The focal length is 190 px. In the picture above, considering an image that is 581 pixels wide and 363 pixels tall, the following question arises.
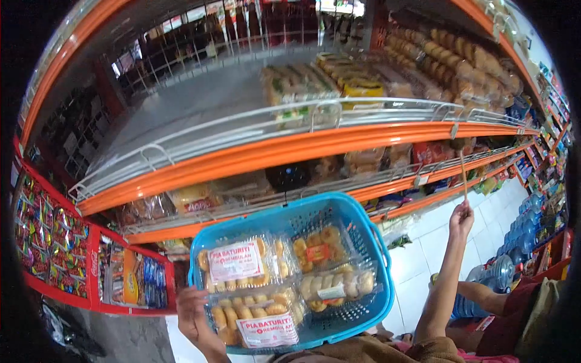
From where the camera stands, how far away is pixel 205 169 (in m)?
0.234

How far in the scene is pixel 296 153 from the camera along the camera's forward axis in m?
0.253

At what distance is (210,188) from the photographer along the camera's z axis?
1.084 ft

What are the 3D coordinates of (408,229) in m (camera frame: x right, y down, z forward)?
(0.590, 0.224, 0.822)

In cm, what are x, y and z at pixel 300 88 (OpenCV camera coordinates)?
(0.6, -12.4, 21.2)

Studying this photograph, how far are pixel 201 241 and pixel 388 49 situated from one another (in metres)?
0.737

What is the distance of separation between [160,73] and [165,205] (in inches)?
18.66

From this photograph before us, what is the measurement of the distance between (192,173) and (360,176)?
331mm

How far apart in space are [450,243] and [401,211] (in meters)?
0.483

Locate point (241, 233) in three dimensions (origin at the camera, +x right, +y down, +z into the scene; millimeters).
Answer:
(-123, 106, 403)

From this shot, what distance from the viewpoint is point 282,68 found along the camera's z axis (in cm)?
25.2

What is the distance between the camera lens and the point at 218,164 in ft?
0.775

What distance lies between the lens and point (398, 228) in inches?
31.23

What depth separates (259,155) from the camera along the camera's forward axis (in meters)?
0.242

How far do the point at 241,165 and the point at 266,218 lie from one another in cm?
17.7

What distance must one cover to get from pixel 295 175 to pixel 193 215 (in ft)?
0.797

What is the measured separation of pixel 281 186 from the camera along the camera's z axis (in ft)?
1.234

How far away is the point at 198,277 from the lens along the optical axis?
0.319 m
